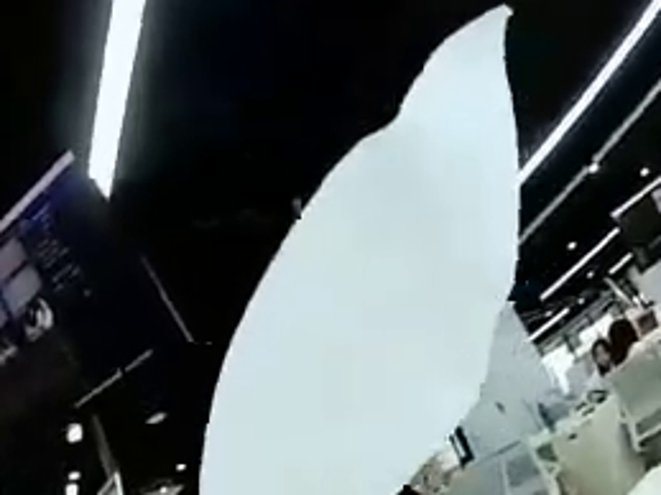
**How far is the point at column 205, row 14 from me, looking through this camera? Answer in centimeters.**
228.0

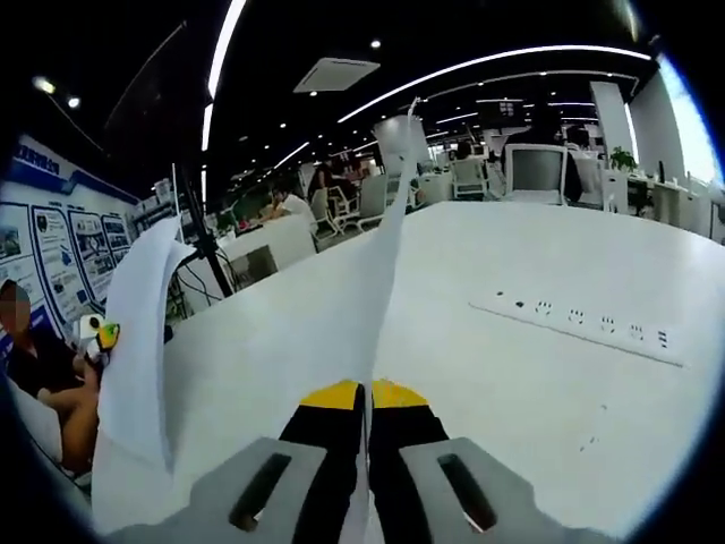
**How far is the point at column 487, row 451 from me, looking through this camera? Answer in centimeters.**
10.4

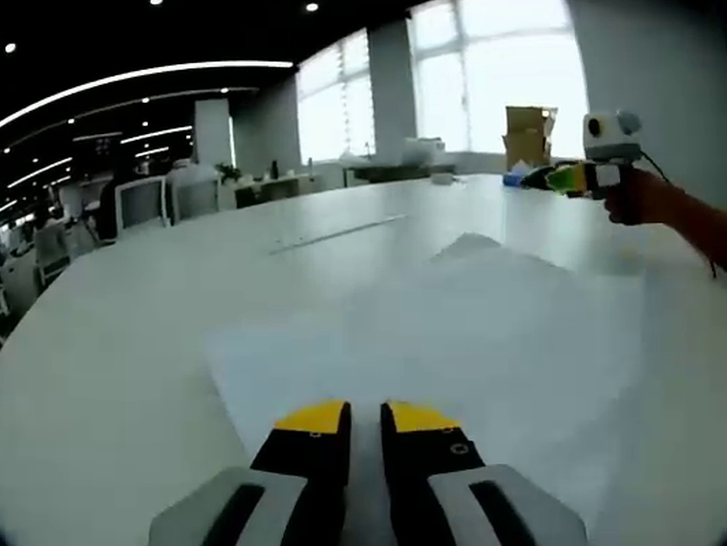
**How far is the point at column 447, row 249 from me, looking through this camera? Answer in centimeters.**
34.0

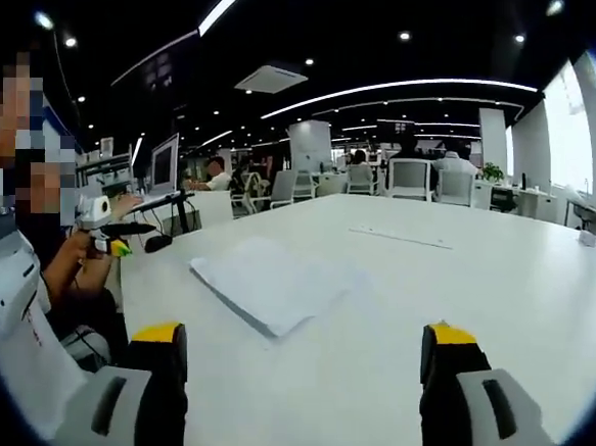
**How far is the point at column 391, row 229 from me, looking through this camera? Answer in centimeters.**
56.4

